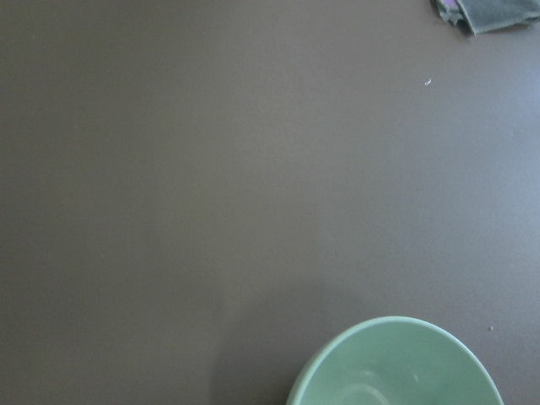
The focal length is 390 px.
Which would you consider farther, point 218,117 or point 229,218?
point 218,117

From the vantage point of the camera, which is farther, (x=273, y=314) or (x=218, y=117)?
(x=218, y=117)

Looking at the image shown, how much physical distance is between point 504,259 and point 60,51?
1.215ft

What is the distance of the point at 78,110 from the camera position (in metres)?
0.263

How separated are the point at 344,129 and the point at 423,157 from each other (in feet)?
0.239

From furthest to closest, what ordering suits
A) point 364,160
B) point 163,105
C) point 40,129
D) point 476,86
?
point 476,86, point 364,160, point 163,105, point 40,129

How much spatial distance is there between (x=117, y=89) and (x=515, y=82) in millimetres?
367

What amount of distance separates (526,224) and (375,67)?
0.614 ft

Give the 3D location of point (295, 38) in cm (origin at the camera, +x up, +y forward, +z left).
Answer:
(14.0, 32.9, -2.1)

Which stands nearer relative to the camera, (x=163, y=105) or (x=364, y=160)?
(x=163, y=105)

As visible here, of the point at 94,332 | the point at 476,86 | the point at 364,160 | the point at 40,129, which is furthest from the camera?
the point at 476,86

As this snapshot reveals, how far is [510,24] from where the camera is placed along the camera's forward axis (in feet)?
1.310

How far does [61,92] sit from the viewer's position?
10.37 inches

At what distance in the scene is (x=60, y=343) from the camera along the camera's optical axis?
8.68 inches

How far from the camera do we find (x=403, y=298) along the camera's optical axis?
284mm

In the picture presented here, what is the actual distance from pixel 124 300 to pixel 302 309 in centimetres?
11.3

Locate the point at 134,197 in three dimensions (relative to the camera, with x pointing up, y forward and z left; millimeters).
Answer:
(5, 255, 88)

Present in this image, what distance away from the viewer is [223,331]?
0.805 ft

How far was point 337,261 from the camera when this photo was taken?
0.917 feet

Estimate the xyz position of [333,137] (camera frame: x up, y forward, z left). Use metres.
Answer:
(0.053, 0.310, -0.050)

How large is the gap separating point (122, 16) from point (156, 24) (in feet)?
0.081

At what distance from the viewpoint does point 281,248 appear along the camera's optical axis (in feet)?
0.890

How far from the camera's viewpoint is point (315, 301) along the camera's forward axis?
266 mm
